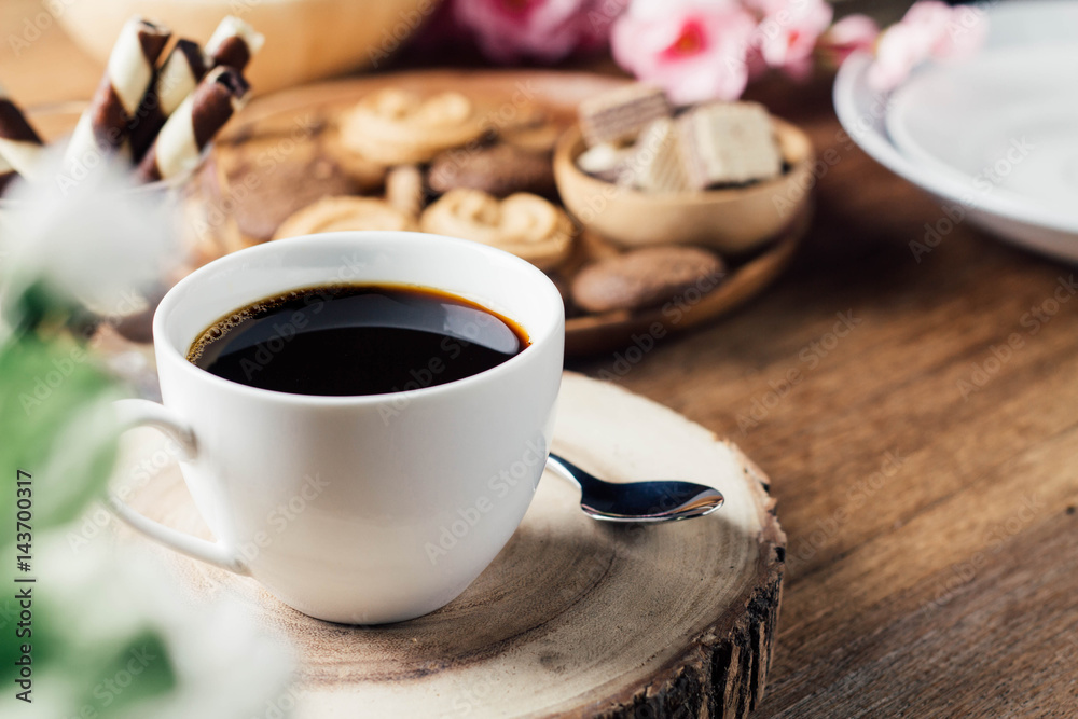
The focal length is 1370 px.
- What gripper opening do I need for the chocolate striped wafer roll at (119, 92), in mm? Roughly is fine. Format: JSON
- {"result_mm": 13}
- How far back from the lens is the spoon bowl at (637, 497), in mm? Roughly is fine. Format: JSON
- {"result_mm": 348}
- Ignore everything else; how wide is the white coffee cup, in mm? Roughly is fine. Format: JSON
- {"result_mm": 88}
